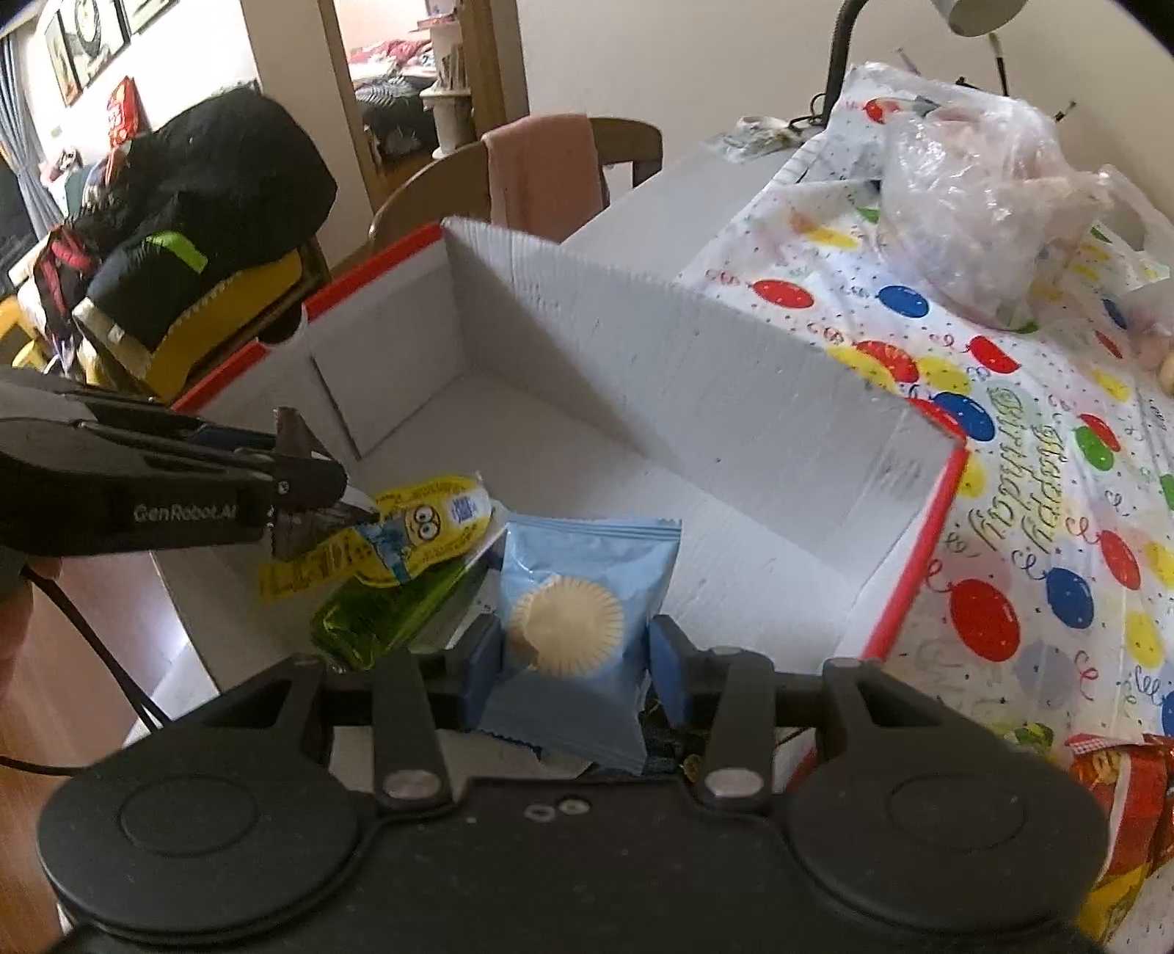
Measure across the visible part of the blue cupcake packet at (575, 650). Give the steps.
Actual size ~ 6.7 cm
Endpoints: (559, 751), (596, 521)
Size in the image = sqrt((596 - 559)**2 + (751 - 521)**2) = 233 px
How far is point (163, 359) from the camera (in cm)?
122.9
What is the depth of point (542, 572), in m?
0.153
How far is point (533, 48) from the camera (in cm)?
82.1
